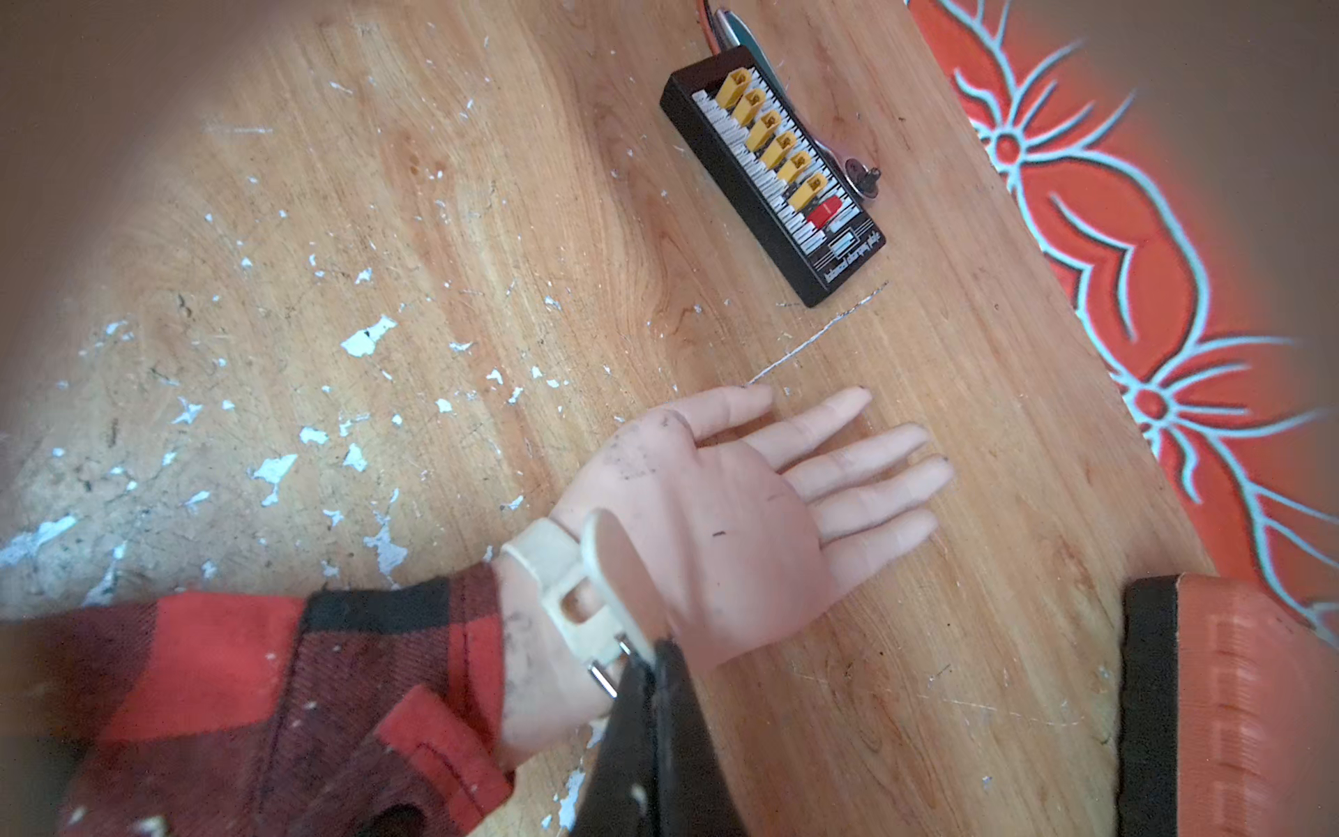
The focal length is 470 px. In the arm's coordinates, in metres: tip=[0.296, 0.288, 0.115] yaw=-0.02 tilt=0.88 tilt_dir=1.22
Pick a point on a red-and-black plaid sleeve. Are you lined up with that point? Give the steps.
Red-and-black plaid sleeve: pixel (262, 716)
Spot straight below the gripper: (611, 654)
Error right in the image ≈ -0.073 m
Error up in the image ≈ -0.008 m
Image right, in the arm's axes = (cos(yaw), sin(yaw)) = (cos(-0.02), sin(-0.02)) = (1.000, -0.020)
Image up, in the arm's axes = (-sin(yaw), cos(yaw)) = (0.020, 1.000)
Move = error right * image right + error up * image up = -0.073 * (1.000, -0.020) + (-0.008) * (0.020, 1.000) = (-0.073, -0.007) m
Target = tip + move = (0.296, 0.288) + (-0.073, -0.007) = (0.223, 0.281) m
Distance to move = sqrt((-0.073)^2 + (-0.007)^2) = 0.073 m
Lined up (within 0.02 m)? 0.073 >= 0.02, so no
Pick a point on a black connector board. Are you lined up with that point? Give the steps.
Black connector board: pixel (741, 129)
Spot straight below the gripper: (611, 654)
Error right in the image ≈ 0.078 m
Error up in the image ≈ 0.247 m
Image right, in the arm's axes = (cos(yaw), sin(yaw)) = (cos(-0.02), sin(-0.02)) = (1.000, -0.020)
Image up, in the arm's axes = (-sin(yaw), cos(yaw)) = (0.020, 1.000)
Move = error right * image right + error up * image up = 0.078 * (1.000, -0.020) + 0.247 * (0.020, 1.000) = (0.083, 0.245) m
Target = tip + move = (0.296, 0.288) + (0.083, 0.245) = (0.379, 0.533) m
Distance to move = sqrt(0.083^2 + 0.245^2) = 0.259 m
Lined up (within 0.02 m)? 0.259 >= 0.02, so no
